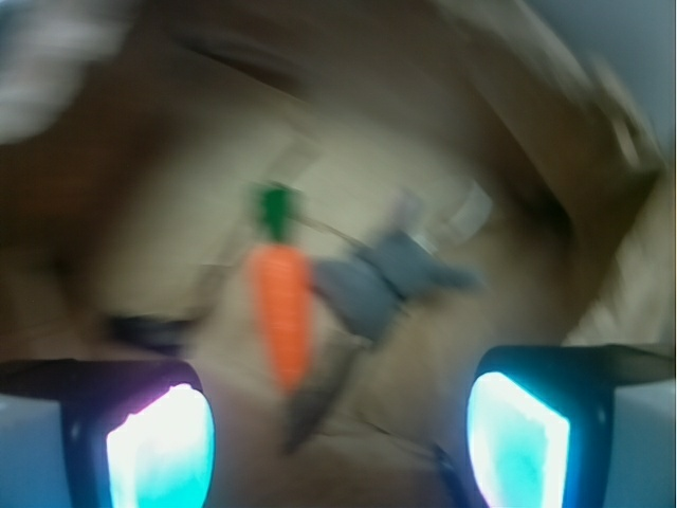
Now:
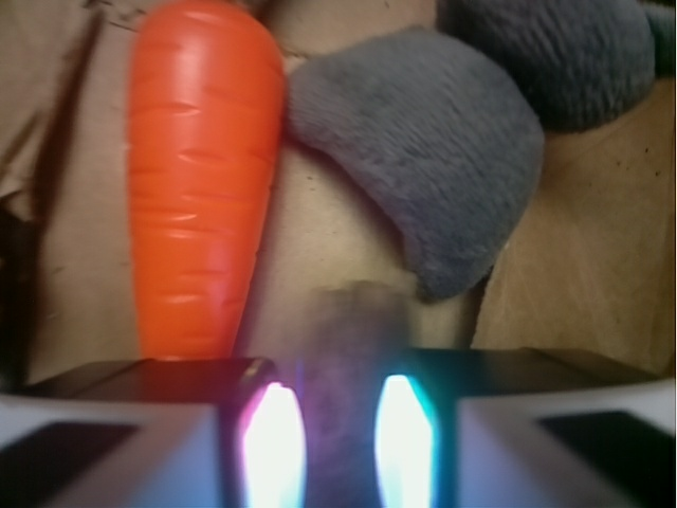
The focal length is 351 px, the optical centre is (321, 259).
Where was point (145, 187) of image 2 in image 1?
[266, 281]
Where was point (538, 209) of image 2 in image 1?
[423, 320]
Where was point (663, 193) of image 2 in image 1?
[494, 327]
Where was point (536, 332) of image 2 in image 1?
[409, 374]
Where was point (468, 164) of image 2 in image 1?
[377, 305]
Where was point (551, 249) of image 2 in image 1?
[425, 339]
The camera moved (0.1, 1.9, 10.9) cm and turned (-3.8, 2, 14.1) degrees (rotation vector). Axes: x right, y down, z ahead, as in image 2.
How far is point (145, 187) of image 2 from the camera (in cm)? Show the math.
Same point in image 1: (266, 281)
Lens distortion: small
Corrected for the turn = (266, 281) rotated by (3.8, -2, -14.1) degrees = (258, 272)
Disparity in x = 258 − 145 = 113 px
Pixels from centre = 258 − 321 = -63 px
Depth = (focal length × move right − pixels from centre × move ahead) ÷ disparity = (351 × 0.1 − (-63) × 10.9) ÷ 113 = (35.1 − (-686.7)) ÷ 113 = 721.8 ÷ 113 = 6.4 cm
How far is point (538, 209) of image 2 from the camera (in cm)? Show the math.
Same point in image 1: (423, 320)
Lens distortion: too large to triangulate
Depth by eye ≈ 8.2 cm
